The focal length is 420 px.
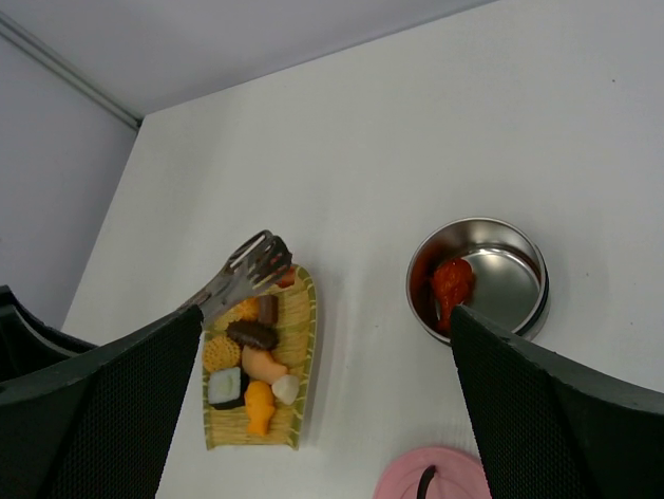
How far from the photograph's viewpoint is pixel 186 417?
0.538 m

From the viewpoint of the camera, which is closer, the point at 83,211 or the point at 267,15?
the point at 267,15

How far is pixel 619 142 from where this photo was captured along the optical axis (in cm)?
40.1

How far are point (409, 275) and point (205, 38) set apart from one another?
60.5cm

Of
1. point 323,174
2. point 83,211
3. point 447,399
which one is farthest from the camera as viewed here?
point 83,211

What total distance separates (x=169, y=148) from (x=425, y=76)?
53.3 cm

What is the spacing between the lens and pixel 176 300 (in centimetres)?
63.8

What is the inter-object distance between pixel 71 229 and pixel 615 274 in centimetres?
94.0

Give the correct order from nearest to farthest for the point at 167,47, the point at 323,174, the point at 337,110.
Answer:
the point at 323,174, the point at 337,110, the point at 167,47

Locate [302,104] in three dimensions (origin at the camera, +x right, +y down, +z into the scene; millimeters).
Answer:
(-48, -237, 676)

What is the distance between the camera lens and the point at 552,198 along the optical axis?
1.357 ft

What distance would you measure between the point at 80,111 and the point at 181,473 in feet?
2.530

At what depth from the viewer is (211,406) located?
0.486 metres

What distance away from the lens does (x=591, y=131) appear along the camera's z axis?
419 mm

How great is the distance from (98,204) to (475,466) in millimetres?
898

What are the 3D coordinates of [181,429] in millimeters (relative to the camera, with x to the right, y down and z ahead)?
(-198, 236, 535)

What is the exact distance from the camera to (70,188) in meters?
0.859

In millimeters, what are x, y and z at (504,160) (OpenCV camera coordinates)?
(191, -99, 457)

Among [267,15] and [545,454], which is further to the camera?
[267,15]

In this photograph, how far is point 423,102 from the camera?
54.9 centimetres

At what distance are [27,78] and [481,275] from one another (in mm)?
909

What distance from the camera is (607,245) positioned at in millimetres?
371

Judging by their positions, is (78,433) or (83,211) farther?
(83,211)
